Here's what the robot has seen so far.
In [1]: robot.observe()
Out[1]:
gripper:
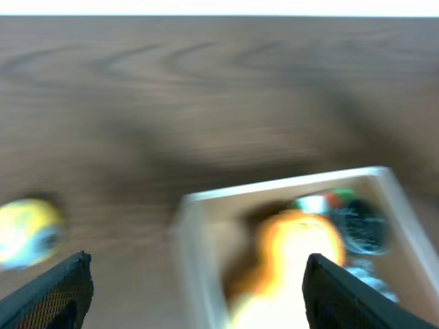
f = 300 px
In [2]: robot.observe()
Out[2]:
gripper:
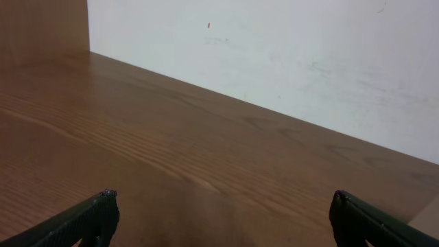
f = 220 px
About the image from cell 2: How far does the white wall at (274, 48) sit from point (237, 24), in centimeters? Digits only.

10.5

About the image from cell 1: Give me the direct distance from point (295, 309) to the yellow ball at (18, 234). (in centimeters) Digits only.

22.6

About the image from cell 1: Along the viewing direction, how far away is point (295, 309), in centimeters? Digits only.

23.9

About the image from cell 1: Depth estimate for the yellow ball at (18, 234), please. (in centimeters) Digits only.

21.8

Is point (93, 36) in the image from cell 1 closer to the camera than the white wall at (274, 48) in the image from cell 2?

Yes

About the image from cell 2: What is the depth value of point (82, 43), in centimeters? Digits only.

61.9

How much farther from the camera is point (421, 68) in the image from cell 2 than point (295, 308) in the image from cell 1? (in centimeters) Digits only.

24.5

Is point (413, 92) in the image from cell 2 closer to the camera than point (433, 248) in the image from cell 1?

No

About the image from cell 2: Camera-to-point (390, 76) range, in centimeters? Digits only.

50.6

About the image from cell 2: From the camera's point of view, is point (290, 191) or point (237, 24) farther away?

point (237, 24)

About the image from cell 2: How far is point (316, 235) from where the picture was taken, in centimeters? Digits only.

30.3

